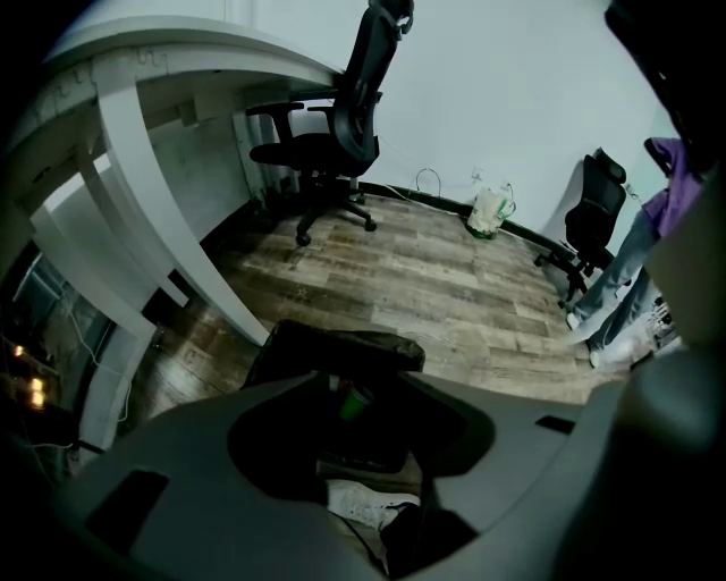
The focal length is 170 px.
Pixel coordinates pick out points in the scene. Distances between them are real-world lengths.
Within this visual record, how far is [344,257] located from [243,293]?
0.493 metres

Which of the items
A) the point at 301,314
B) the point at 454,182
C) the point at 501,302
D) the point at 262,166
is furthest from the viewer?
the point at 454,182

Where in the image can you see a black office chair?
[342,124]

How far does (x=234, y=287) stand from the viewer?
664 millimetres

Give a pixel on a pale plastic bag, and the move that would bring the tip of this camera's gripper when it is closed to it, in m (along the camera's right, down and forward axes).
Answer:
(490, 213), offset (0.825, -0.549, 0.813)

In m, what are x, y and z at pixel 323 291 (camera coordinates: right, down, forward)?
(-0.166, 0.008, 0.699)

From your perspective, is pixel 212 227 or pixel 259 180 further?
pixel 259 180

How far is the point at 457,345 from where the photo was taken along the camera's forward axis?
59.2cm

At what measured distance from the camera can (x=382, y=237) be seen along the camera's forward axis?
0.952 metres

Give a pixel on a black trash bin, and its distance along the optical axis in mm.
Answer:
(342, 351), 300 mm

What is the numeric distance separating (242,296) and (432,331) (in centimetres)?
79.5

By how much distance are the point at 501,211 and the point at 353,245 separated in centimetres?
98.0

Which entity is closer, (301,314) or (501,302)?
(301,314)

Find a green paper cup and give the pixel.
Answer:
[353,398]

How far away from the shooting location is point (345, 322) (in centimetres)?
62.0

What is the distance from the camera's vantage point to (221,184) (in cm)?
71.3

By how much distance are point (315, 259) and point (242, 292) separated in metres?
0.370

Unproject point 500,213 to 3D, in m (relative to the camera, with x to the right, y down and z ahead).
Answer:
(0.885, -0.487, 0.882)

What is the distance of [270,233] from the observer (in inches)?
35.95

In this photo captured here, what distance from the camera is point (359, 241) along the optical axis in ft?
3.006

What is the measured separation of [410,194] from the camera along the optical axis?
1.241 meters
